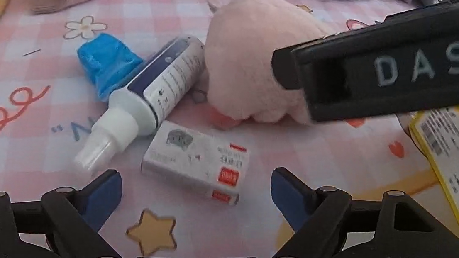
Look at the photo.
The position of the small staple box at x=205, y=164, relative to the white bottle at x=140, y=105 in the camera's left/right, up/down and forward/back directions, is 3.5 centimetres to the right, 3.1 centimetres down and 0.3 centimetres back.
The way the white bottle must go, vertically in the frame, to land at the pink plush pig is up.
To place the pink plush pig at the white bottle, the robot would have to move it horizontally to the left in the image.
